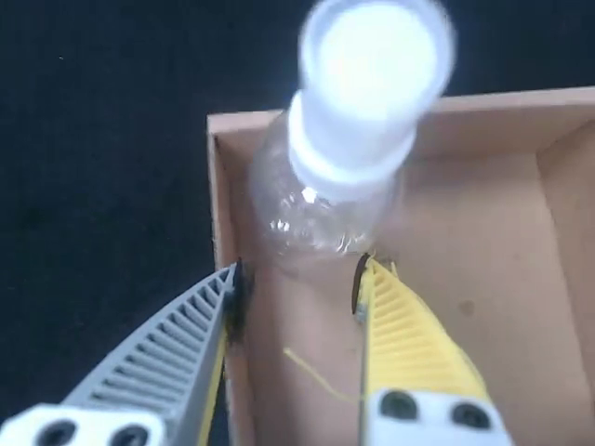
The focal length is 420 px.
(1) distance from camera to the point at (583, 386)?
Solution: 198 millimeters
(2) distance from camera to the point at (538, 359)?
Solution: 200 millimeters
(3) distance from camera to the point at (309, 378)?
Solution: 196 millimeters
(4) distance from camera to the point at (535, 18)?
Solution: 233 millimeters
(5) distance from camera to the point at (158, 270)?
Solution: 202 millimeters
